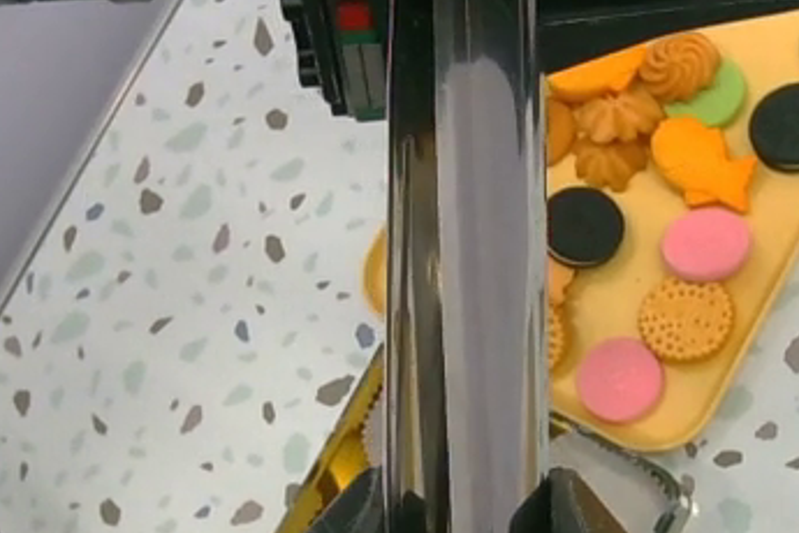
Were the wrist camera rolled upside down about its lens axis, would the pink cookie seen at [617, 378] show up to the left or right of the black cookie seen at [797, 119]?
right

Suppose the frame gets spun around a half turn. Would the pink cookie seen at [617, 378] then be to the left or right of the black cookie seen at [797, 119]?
right

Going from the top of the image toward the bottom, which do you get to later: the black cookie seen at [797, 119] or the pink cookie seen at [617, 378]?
the pink cookie

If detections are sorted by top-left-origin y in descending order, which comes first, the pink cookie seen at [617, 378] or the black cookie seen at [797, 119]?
the pink cookie

